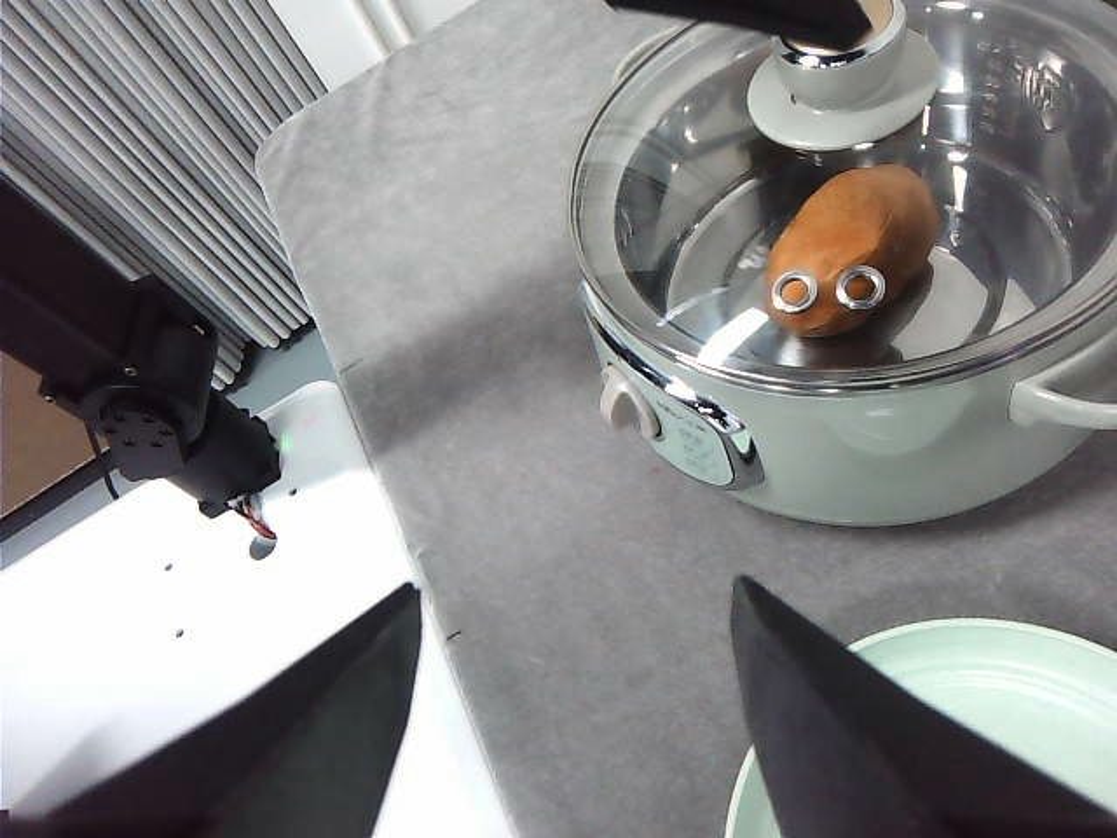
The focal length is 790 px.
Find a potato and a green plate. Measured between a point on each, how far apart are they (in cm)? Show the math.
Potato: pixel (870, 217), depth ~ 34.9 cm
Green plate: pixel (1034, 688), depth ~ 32.1 cm
Offset in the image plane ~ 20.6 cm
Depth offset = 34.9 - 32.1 = 2.8 cm
Distance = sqrt(offset in the image plane**2 + depth offset**2) = sqrt(20.6**2 + 2.8**2) = 20.8 cm
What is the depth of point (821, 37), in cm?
28.1
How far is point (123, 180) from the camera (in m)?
1.41
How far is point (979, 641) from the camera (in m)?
0.33
